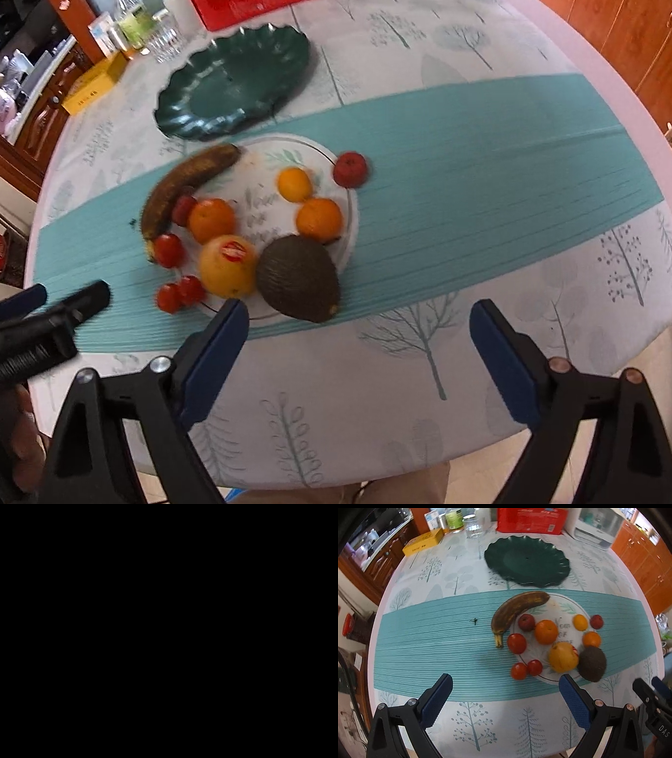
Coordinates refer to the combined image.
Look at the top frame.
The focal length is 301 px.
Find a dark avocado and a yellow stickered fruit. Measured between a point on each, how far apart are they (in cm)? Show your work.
Dark avocado: pixel (299, 278), depth ≈ 20.1 cm
Yellow stickered fruit: pixel (228, 266), depth ≈ 20.9 cm
Difference in the image plane ≈ 5.8 cm
Depth difference = 20.9 - 20.1 = 0.8 cm
Distance = sqrt(difference in the image plane^2 + depth difference^2) = sqrt(5.8^2 + 0.8^2) = 5.9 cm
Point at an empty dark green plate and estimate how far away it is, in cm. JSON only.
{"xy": [235, 82], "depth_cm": 36.3}
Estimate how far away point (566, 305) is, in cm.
21.5
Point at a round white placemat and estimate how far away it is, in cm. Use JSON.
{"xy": [308, 150], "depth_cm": 30.6}
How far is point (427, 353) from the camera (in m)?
0.217
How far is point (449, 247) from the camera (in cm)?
25.1
